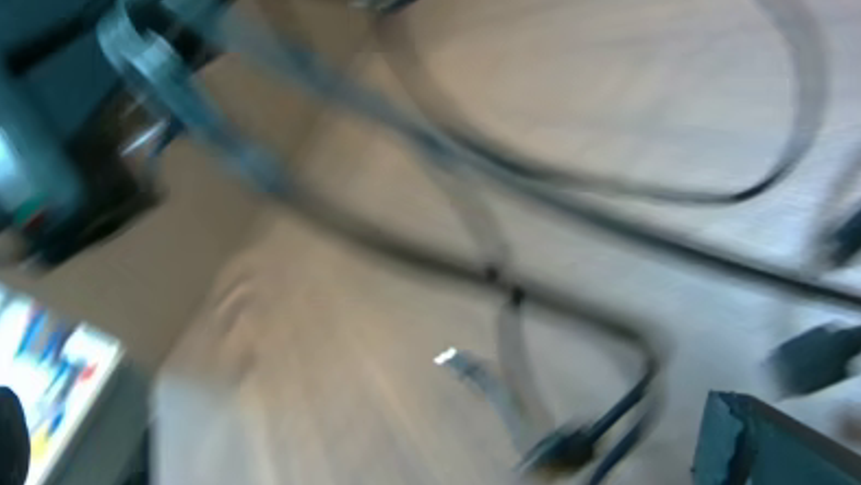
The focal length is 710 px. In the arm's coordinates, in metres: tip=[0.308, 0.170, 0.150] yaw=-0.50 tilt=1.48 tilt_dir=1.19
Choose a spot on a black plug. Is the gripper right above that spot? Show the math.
Black plug: pixel (857, 230)
Spot straight below the gripper: below the image
Gap right in the image ≈ 0.048 m
Gap up in the image ≈ 0.121 m
Image right, in the arm's axes = (cos(yaw), sin(yaw)) = (cos(-0.50), sin(-0.50)) = (0.878, -0.479)
Image up, in the arm's axes = (-sin(yaw), cos(yaw)) = (0.479, 0.878)
Move = gap right × image right + gap up × image up = 0.048 × (0.878, -0.479) + 0.121 × (0.479, 0.878) = (0.100, 0.083) m
New position = tip + move = (0.308, 0.170) + (0.100, 0.083) = (0.408, 0.253) m
Distance to move = √(0.100² + 0.083²) = 0.130 m
Lined up (within 0.02 m)? 0.130 ≥ 0.02, so no
